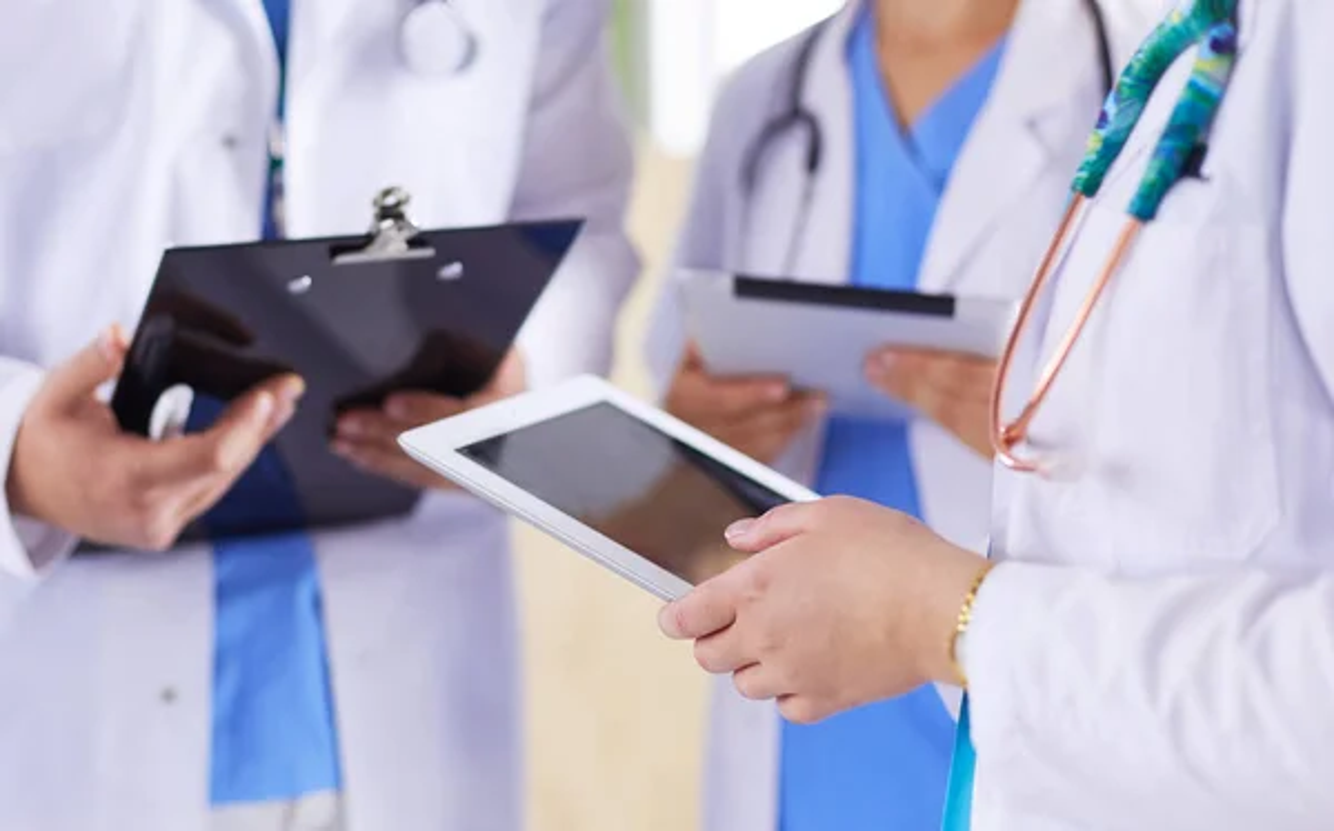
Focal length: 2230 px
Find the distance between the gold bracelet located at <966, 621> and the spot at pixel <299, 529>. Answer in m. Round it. About 0.6 m
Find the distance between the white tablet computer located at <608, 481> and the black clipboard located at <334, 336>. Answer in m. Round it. About 0.2 m
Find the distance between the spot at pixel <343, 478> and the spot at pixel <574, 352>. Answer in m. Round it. About 0.2 m
